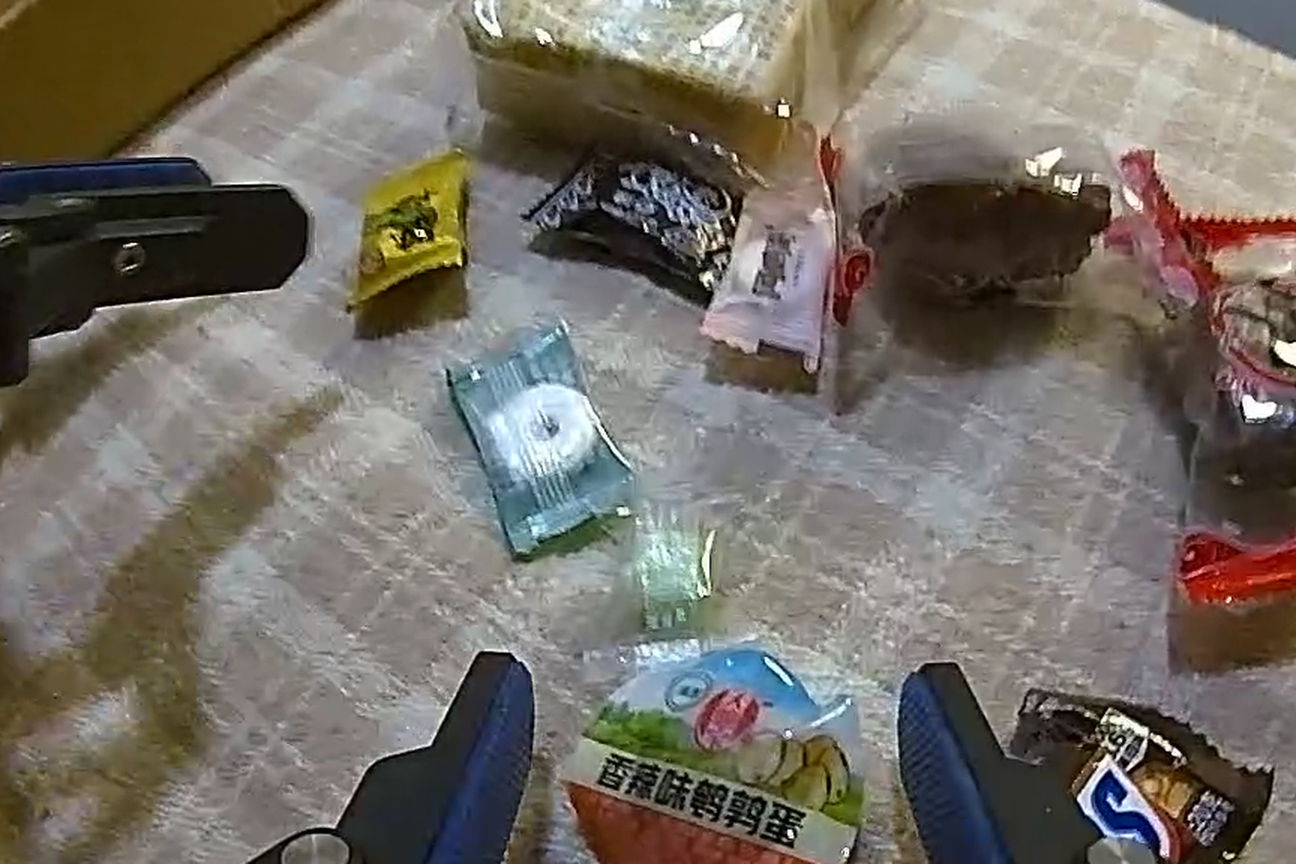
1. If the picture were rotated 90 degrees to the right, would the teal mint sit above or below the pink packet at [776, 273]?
above
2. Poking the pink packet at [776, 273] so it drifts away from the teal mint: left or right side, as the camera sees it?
left
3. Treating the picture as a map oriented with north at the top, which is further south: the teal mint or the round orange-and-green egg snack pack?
the round orange-and-green egg snack pack
